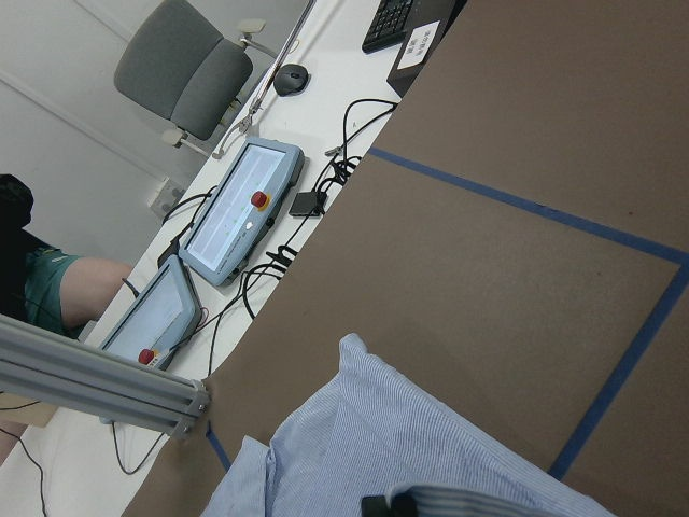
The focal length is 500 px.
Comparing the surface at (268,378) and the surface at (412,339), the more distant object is the surface at (268,378).
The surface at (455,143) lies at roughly 21.9 in from the camera.
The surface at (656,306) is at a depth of 13.8 in.
